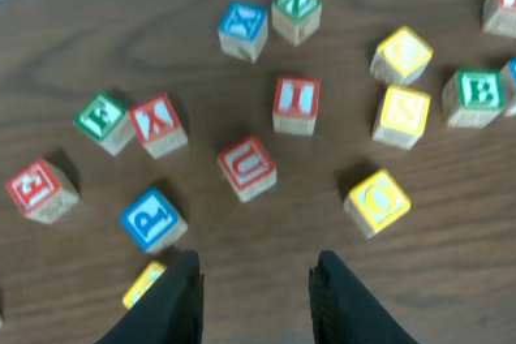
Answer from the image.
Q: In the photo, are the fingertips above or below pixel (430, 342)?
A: Above.
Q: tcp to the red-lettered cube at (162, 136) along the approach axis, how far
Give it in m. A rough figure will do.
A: ~0.19 m.
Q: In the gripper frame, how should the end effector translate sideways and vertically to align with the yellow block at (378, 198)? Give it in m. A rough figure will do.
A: 0.08 m right, 0.09 m down.
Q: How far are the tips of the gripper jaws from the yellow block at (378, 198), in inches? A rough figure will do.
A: ~8 in.
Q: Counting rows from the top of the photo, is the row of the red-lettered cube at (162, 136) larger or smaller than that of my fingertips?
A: Smaller.
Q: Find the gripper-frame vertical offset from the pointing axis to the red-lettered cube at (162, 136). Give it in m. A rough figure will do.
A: 0.06 m down.
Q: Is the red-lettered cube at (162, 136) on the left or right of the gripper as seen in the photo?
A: Left.
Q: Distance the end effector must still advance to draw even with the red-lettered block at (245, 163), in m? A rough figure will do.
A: ~0.17 m.
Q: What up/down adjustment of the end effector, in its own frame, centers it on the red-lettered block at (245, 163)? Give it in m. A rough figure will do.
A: 0.08 m down.
